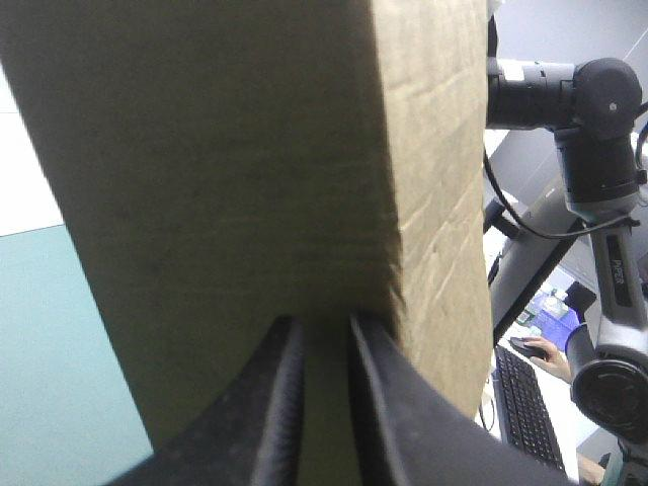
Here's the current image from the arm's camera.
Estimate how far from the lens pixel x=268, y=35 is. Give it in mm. Approx. 100 millimetres.
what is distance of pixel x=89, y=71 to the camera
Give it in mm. Approx. 120 millimetres.
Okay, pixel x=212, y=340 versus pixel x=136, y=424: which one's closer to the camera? Pixel x=212, y=340.
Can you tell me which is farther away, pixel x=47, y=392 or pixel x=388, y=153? Pixel x=47, y=392.
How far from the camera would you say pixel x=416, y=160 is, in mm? Approx. 124 millimetres.
